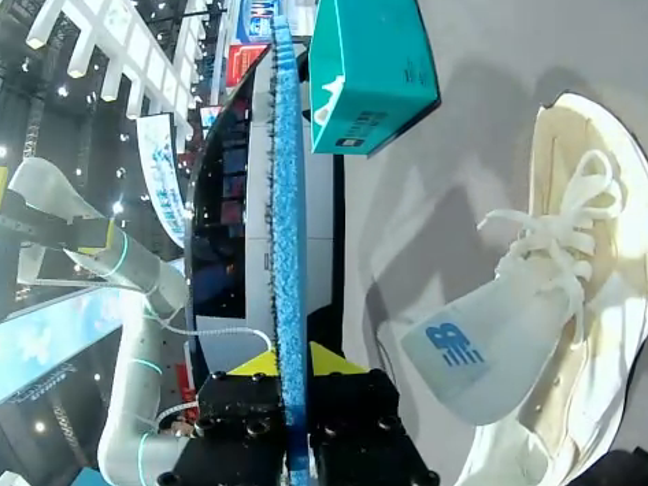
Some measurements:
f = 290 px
Query: Say the depth of the tongue at column 463, row 342. Round it.
Result: 0.1 m
Query: How far off is pixel column 70, row 393 from whoever took this picture? Round it.
Result: 3.4 m
Query: Pixel column 84, row 62: more than 1.5 m from the lens or not? True or false?
Result: true
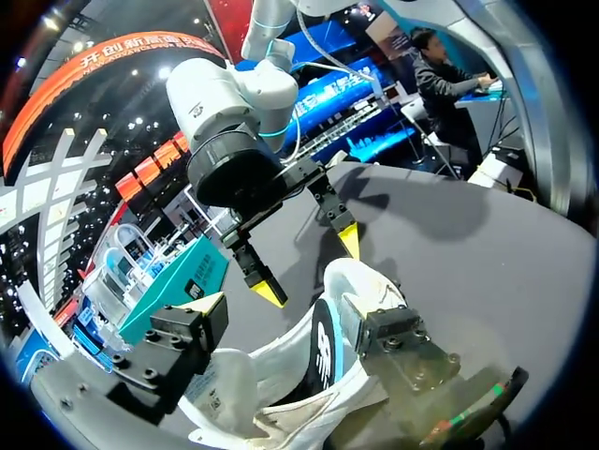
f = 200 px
Query: Say the depth of pixel column 179, row 158. Round it.
Result: 5.2 m
Query: How far off is pixel column 443, row 131 from whoever took this picture? Round it.
Result: 1.0 m
Query: Pixel column 295, row 311: more than 0.1 m from the lens or not? True or false?
Result: true
